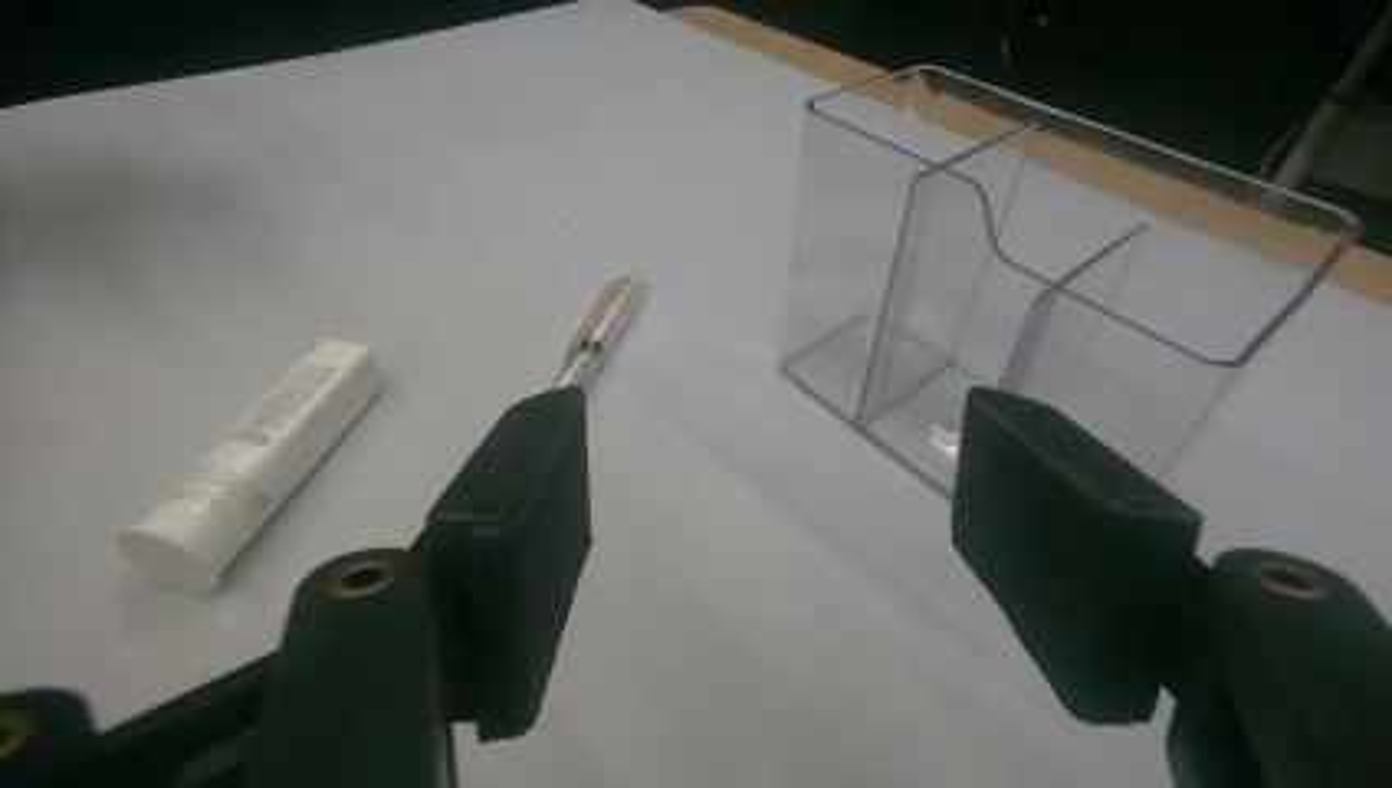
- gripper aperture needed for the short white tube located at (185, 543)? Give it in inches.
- 1.0 inches
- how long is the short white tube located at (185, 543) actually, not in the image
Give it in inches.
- 3.5 inches
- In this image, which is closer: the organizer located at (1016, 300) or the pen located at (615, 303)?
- The organizer
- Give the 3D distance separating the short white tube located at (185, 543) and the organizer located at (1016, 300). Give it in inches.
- 8.7 inches
